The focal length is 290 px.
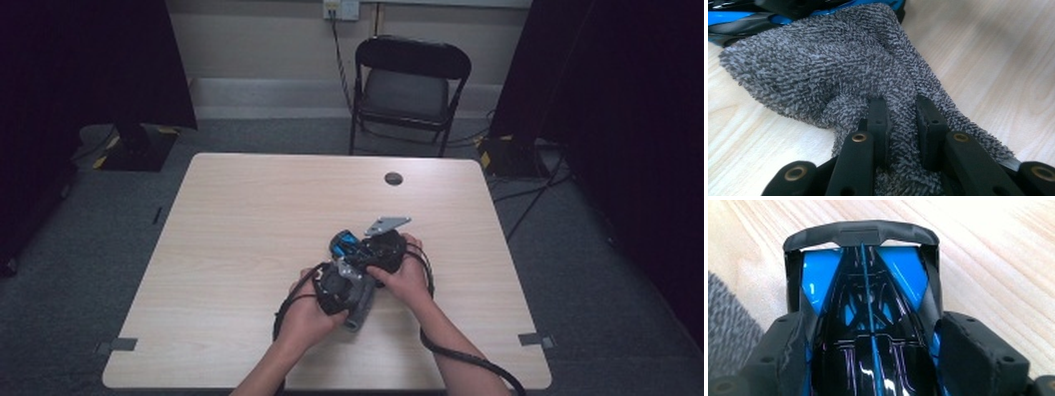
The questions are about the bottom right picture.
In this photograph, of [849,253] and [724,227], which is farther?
[724,227]

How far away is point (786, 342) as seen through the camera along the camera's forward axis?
73mm

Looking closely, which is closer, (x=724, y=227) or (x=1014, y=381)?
(x=1014, y=381)

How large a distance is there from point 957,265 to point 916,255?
0.212 ft

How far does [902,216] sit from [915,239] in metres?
0.08

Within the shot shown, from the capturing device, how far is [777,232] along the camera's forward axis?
0.567 ft

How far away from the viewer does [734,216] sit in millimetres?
178

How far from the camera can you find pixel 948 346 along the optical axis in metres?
0.09

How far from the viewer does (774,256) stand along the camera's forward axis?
0.531 feet

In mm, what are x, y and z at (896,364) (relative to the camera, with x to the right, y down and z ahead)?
(4, 20, 87)

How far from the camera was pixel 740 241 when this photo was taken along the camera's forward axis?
166 millimetres

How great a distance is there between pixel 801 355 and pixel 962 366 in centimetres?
4.5

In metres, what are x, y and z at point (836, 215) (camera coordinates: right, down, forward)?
(-0.029, -0.053, 0.185)

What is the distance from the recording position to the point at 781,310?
0.14 metres

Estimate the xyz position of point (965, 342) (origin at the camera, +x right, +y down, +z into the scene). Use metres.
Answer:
(0.022, 0.012, 0.079)

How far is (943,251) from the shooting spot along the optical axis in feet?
0.57

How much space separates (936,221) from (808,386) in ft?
0.46

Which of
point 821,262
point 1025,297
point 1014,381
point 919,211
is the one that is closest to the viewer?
point 1014,381

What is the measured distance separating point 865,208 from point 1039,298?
114 mm

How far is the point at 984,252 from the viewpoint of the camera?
0.579 ft

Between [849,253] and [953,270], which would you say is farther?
[953,270]

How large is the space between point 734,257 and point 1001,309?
14.8 centimetres

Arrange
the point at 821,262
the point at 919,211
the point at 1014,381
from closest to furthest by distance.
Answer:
1. the point at 1014,381
2. the point at 821,262
3. the point at 919,211
